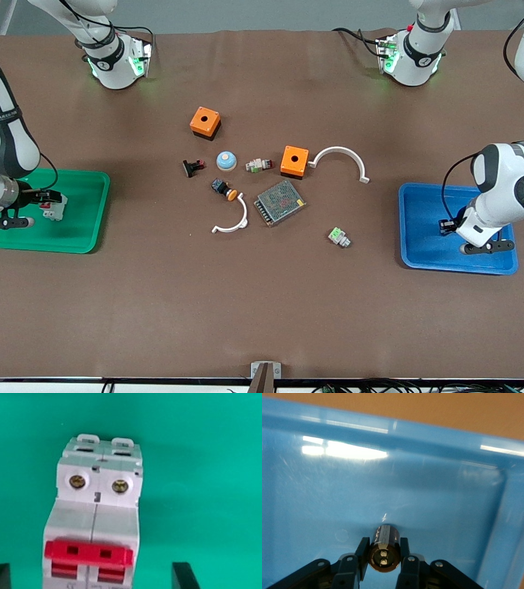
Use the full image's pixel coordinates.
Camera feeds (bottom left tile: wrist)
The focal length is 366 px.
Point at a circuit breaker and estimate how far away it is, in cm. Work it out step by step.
Location: (92, 531)
Edge pixels: (45, 525), (139, 535)
Size in pixels = sqrt((139 - 45)**2 + (535 - 525)**2) = 95 px
Physical size ~ 3.5 cm
Distance = focal length * physical size / size in pixels = 366 * 3.5 / 95 = 13.5 cm
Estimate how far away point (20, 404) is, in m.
0.185
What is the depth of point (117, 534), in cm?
13.7
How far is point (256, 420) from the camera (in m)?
0.183
